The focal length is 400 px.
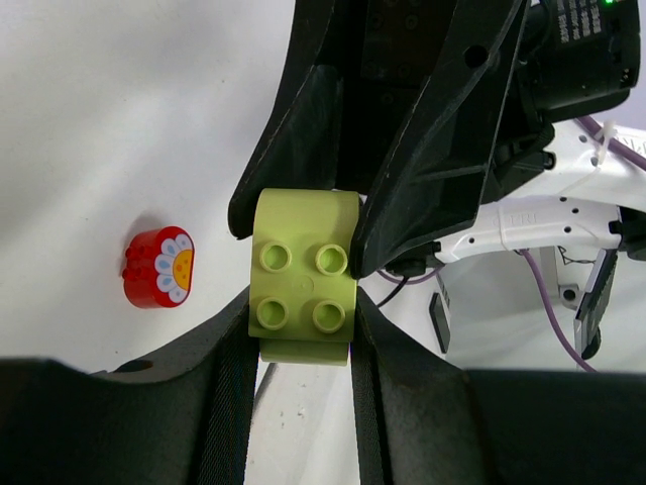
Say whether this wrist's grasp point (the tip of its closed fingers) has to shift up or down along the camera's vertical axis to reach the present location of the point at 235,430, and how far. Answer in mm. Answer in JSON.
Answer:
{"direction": "down", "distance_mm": 30}

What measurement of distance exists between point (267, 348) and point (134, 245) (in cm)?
22.4

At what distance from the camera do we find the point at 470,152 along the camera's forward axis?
15.2cm

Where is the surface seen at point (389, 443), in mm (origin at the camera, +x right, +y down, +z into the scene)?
(11, 32, 64)

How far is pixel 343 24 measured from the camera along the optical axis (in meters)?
0.153

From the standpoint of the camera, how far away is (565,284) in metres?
0.859

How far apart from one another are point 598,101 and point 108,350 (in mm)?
352

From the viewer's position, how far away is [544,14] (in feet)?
0.647

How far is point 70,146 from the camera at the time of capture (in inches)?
10.85

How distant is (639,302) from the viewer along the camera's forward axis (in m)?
0.977

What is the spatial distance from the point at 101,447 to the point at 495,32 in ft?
0.476

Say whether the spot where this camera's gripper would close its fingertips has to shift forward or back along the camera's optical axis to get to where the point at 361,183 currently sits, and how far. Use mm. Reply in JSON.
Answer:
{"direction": "forward", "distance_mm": 36}

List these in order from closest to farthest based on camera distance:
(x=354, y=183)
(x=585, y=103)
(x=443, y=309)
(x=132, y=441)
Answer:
(x=132, y=441), (x=354, y=183), (x=585, y=103), (x=443, y=309)

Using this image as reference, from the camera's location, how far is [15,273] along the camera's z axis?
9.44 inches

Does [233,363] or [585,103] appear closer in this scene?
[233,363]

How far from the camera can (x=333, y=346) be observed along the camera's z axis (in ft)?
0.402

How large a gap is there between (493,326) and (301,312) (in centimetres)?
125.7

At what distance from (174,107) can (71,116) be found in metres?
0.098

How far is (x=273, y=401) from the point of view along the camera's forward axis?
0.427 m

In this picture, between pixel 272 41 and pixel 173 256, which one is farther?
pixel 272 41

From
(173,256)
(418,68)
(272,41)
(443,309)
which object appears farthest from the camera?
(443,309)

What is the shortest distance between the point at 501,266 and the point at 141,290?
100.4 centimetres

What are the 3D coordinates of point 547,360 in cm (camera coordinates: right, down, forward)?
(71.7, 36.5, 124.2)

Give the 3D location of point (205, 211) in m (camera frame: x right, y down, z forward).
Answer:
(-0.111, -0.032, 0.379)

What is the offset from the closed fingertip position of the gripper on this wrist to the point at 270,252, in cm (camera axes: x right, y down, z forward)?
(-1.0, -1.6, -3.1)

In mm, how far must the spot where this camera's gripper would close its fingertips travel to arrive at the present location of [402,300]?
690

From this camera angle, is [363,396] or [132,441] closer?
[132,441]
